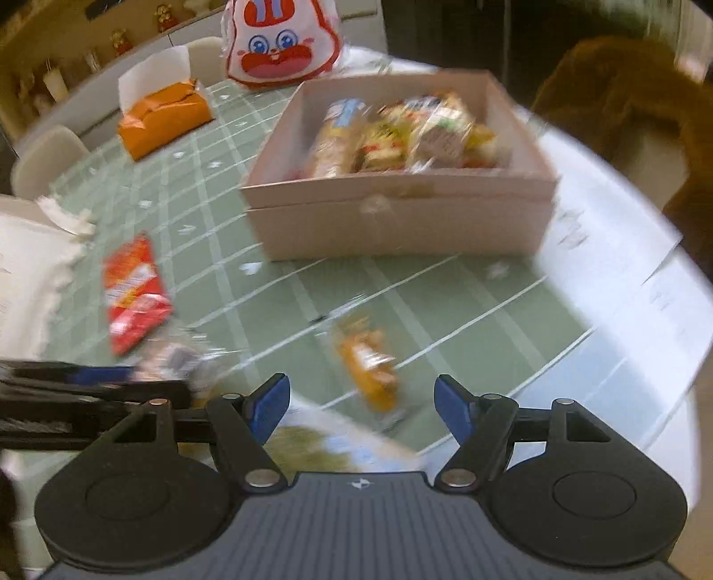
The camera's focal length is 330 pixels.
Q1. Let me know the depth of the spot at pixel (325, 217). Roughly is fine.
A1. approx. 20 centimetres

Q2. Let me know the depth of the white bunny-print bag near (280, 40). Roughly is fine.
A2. approx. 40 centimetres

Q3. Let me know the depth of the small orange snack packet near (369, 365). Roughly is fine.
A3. approx. 17 centimetres

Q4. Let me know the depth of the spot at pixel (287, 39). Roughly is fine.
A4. approx. 40 centimetres

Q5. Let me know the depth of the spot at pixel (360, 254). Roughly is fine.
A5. approx. 23 centimetres

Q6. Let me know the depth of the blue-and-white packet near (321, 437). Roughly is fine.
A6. approx. 16 centimetres

